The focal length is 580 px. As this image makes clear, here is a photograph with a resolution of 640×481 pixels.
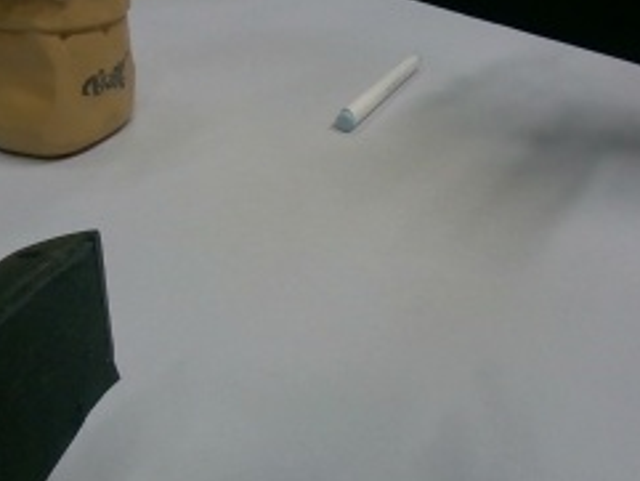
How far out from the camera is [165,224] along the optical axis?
249 millimetres

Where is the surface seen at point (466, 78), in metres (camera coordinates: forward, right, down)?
(0.454, 0.116, -0.129)

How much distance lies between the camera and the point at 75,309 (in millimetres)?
80

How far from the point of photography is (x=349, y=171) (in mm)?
307

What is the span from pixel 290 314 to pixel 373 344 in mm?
32

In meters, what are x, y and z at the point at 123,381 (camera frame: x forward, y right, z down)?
(0.180, -0.061, 0.043)

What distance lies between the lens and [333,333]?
0.685 feet

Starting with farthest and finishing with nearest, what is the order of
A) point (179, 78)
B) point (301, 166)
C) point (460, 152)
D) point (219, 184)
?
1. point (179, 78)
2. point (460, 152)
3. point (301, 166)
4. point (219, 184)

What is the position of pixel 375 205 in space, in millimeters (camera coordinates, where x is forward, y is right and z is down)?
(282, 27, -17)

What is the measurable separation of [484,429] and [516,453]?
12 mm

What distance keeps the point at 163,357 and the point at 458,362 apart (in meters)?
0.10

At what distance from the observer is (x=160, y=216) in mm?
253

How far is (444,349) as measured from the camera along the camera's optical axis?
0.686 ft

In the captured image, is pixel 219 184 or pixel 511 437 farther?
pixel 219 184

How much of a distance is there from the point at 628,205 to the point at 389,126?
146mm

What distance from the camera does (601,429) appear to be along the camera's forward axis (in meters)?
0.19

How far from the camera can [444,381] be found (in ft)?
0.65

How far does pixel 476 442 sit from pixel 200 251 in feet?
0.42

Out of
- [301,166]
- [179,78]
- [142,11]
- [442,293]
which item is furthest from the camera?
[142,11]

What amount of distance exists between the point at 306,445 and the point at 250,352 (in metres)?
0.04

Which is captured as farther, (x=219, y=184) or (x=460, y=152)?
(x=460, y=152)

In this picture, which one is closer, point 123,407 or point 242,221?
point 123,407

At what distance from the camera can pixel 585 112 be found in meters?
0.43
